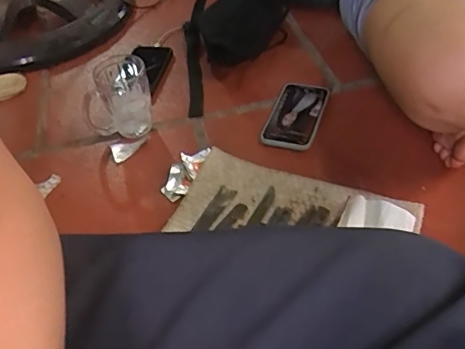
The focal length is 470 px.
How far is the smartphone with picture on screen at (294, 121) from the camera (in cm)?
77.4
